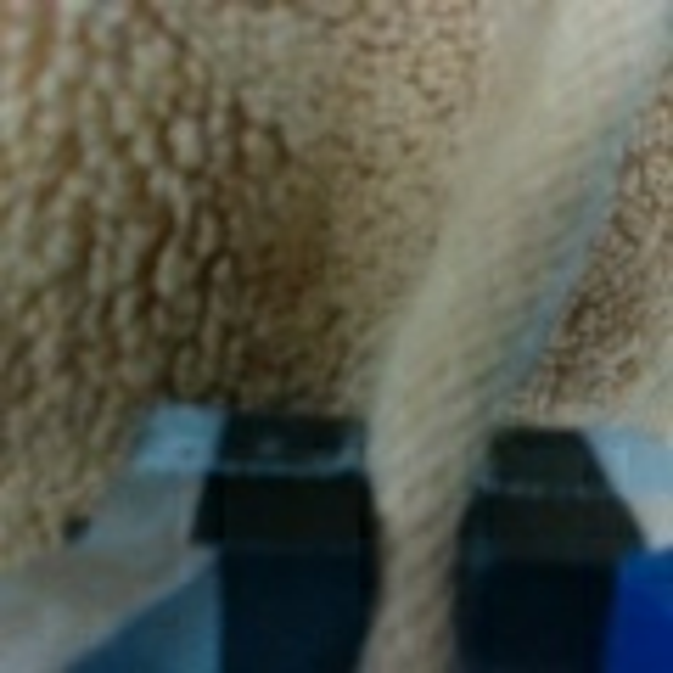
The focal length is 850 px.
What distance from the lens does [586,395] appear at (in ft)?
0.357

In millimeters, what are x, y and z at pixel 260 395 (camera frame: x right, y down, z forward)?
(-11, 3, 89)

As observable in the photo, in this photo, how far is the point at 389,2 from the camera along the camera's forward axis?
0.273 feet

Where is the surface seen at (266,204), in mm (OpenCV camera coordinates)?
(-10, -16, 84)

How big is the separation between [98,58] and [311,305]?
0.099ft

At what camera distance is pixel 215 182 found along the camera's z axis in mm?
82

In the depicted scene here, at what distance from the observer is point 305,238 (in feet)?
0.282

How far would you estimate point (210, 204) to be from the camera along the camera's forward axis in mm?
82

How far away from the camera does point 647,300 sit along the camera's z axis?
0.339ft

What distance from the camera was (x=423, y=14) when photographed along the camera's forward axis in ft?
0.269

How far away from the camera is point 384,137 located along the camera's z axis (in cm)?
8.4

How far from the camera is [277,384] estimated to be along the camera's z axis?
8.9 cm

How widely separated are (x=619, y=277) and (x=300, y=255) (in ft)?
0.133

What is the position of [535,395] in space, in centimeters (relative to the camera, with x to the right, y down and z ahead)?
(2.2, 0.4, 10.8)

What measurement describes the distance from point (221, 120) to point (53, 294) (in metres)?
0.023
